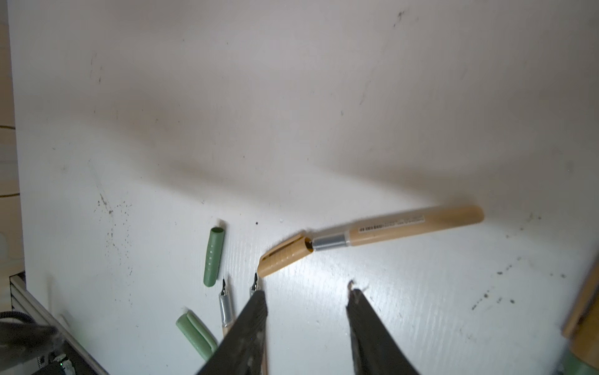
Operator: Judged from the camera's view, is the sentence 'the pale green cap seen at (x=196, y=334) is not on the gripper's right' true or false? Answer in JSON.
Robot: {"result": "true"}
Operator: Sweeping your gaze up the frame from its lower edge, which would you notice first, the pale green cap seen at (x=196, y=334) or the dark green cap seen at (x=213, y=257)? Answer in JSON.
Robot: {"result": "the pale green cap"}
